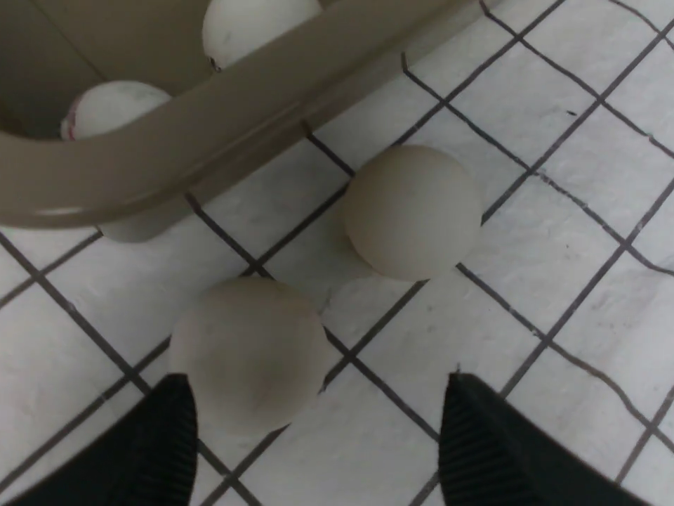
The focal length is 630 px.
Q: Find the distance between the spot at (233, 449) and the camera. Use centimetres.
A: 17.6 centimeters.
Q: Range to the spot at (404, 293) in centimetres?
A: 20.8 centimeters.
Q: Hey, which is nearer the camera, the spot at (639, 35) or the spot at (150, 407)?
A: The spot at (150, 407).
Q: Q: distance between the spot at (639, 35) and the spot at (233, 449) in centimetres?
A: 24.0 centimeters.
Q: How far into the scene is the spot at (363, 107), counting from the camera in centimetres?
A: 23.6 centimeters.
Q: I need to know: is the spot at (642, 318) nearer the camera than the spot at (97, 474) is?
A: No.
